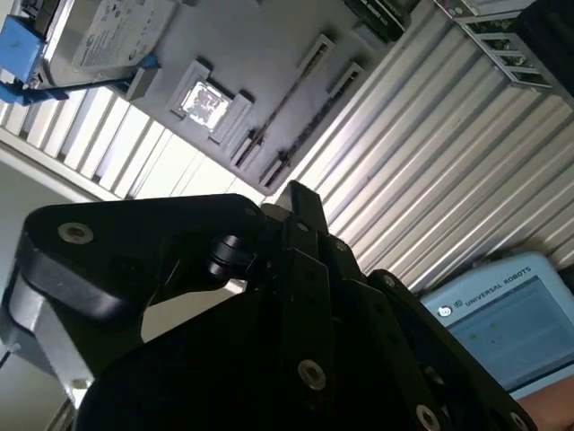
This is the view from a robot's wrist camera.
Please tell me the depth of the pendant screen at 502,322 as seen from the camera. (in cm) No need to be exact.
43

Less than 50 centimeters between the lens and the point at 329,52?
yes

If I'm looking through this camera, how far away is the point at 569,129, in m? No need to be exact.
0.35

